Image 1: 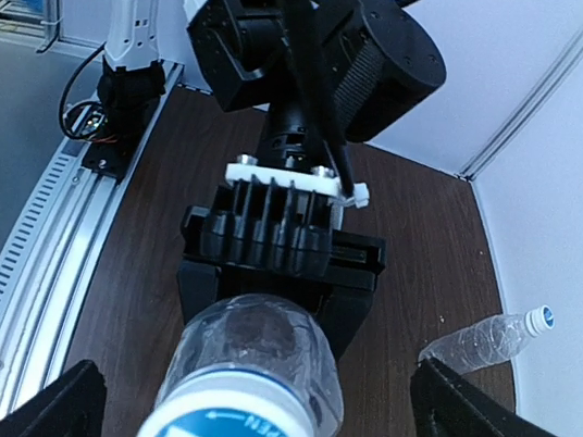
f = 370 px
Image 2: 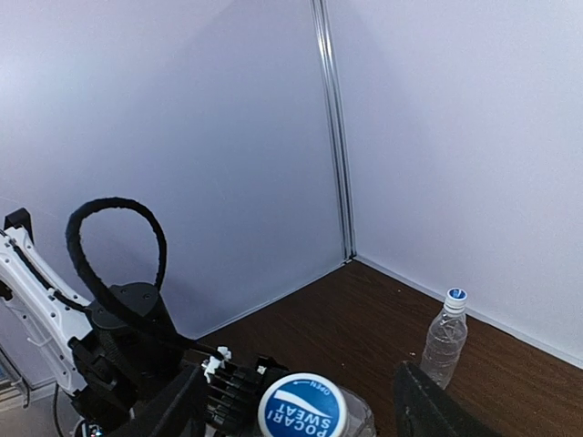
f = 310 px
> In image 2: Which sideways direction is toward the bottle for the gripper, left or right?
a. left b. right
b
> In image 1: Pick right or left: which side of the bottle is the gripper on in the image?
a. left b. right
a
